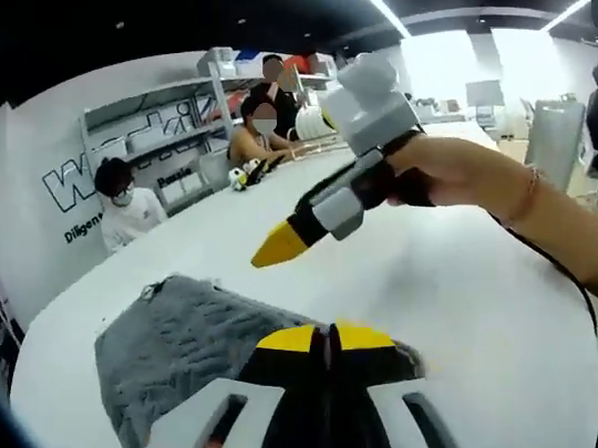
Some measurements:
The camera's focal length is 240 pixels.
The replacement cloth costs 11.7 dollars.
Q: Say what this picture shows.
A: A gripper with yellow tips is over a gray cloth on a white table, with another hand-held gripper nearby and people in the background.
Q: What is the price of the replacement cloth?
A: The replacement cloth costs 11.7 dollars.
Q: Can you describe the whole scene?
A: A gray cloth lies on a large white table in a bright room, with a yellow-tipped gripper in front of it and a hand holding another one on the right. Several people are at the far side of the table. Behind them are shelves holding boxes and a white wall with dark lettering.
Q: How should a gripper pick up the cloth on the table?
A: Pinch an edge and lift gently.
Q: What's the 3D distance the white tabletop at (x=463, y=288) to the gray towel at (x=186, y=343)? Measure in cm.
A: about 25.0 cm
